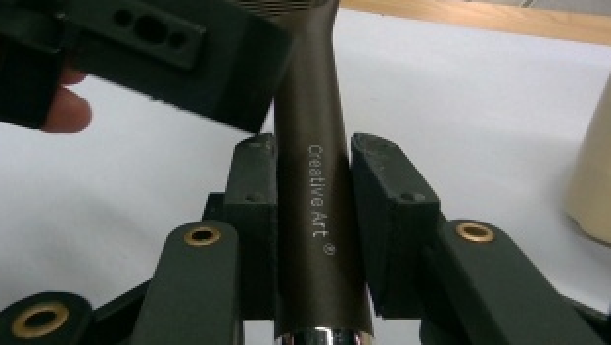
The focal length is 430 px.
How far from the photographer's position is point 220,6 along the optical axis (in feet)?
0.256

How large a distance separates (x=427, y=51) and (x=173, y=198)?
0.226 meters

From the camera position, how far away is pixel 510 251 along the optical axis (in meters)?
0.067

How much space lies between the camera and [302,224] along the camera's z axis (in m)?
0.084

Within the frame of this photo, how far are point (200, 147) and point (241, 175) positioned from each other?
0.206m

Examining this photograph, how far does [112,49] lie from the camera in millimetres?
77

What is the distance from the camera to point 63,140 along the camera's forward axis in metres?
0.300

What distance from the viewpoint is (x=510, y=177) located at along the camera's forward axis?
0.750 ft

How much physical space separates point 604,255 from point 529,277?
0.161 meters

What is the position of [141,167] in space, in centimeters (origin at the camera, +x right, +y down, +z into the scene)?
(-10.5, -0.3, 26.9)

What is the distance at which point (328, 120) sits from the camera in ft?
0.321

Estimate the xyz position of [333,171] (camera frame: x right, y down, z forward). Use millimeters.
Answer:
(6, 0, 91)

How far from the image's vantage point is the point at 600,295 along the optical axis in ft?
0.573

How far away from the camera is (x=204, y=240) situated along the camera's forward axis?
0.069 metres

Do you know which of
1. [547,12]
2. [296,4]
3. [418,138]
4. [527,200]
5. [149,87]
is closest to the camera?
[149,87]

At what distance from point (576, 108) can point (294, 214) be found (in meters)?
0.250

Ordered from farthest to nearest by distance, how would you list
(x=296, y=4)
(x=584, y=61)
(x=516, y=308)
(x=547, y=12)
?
(x=547, y=12) > (x=584, y=61) > (x=296, y=4) > (x=516, y=308)

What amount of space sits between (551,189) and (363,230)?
174mm

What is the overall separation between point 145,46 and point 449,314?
0.225 ft

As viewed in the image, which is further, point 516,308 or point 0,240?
point 0,240

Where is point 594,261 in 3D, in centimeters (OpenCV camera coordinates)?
(12.3, 3.8, 18.6)

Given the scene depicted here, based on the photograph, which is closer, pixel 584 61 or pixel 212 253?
pixel 212 253

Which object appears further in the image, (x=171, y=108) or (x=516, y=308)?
(x=171, y=108)
